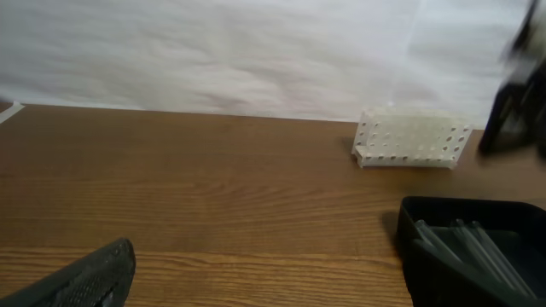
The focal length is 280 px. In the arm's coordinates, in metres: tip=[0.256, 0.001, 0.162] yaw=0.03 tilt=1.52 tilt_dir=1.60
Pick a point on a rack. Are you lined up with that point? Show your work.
Rack: at (411, 141)
Spot straight below the gripper: below the picture
Error right in the picture ≈ 0.237 m
Error up in the picture ≈ 0.350 m
Picture right, in the arm's axes = (cos(yaw), sin(yaw)) = (cos(0.03), sin(0.03)) = (1.000, 0.030)
Picture up, in the arm's axes = (-sin(yaw), cos(yaw)) = (-0.030, 1.000)
Move = error right × picture right + error up × picture up = 0.237 × (1.000, 0.030) + 0.350 × (-0.030, 1.000) = (0.226, 0.357) m
New position = tip + move = (0.256, 0.001) + (0.226, 0.357) = (0.482, 0.358) m
Distance to move = √(0.226² + 0.357²) = 0.423 m
Lined up (within 0.02 m)? 0.423 ≥ 0.02, so no
